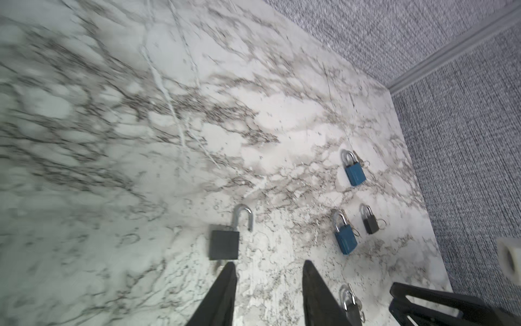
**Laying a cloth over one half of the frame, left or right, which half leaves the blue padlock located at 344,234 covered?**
right

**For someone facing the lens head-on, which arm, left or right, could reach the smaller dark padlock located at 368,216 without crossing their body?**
left

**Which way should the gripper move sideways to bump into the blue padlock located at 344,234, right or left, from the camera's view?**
right

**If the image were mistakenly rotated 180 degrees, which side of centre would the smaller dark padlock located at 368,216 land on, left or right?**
left

